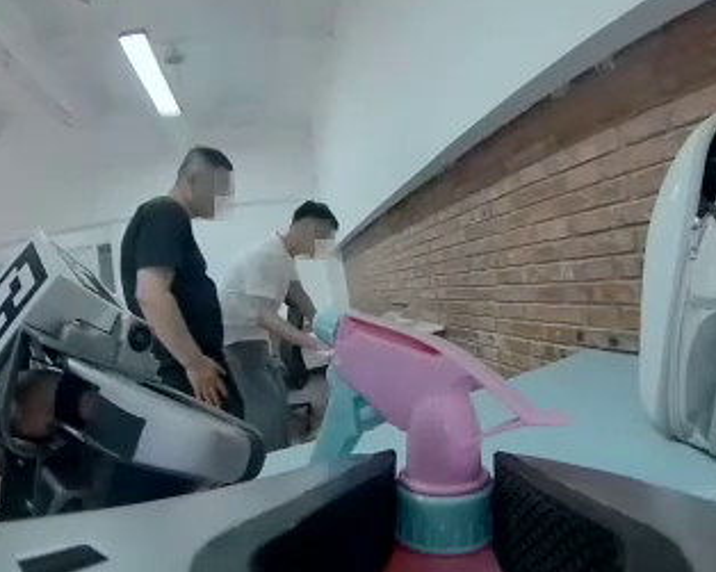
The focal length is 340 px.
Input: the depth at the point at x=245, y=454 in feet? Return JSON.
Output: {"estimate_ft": 0.5}
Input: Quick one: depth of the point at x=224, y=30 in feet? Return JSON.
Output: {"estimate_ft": 7.9}
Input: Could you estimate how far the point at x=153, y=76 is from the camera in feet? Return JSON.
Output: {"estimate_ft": 7.9}
